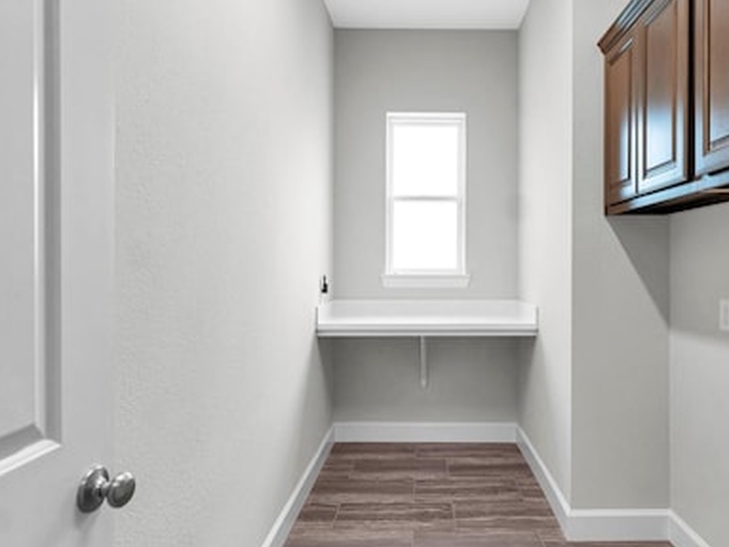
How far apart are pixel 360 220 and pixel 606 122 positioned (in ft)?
6.85

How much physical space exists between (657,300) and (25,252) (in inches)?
95.2

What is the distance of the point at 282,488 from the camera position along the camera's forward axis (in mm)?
2777

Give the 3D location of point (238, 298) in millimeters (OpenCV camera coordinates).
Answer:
(-402, 83, 2160)

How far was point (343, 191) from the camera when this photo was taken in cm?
436

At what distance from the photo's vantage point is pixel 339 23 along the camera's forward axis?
4.27 metres

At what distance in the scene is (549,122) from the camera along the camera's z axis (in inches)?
125

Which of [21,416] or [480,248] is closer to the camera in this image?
[21,416]

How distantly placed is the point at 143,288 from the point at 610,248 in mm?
1917

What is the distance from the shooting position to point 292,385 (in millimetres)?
3035

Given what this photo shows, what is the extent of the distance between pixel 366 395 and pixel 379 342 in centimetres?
37

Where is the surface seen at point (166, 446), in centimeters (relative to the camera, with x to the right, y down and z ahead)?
(-45, 40, 154)

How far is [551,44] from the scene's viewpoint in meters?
3.12

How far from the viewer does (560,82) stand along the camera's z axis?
2.88 metres

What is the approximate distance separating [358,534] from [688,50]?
2314mm

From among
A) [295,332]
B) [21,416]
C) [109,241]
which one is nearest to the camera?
[21,416]

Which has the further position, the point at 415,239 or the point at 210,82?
the point at 415,239

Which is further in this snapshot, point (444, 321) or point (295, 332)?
point (444, 321)

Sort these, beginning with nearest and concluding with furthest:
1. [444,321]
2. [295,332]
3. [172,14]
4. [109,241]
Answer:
[109,241] < [172,14] < [295,332] < [444,321]

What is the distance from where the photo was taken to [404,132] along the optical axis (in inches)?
173

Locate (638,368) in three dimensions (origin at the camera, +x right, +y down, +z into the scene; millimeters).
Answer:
(1181, 411, 2575)

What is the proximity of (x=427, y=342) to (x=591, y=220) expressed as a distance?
1.83 m

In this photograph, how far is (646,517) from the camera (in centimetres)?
256
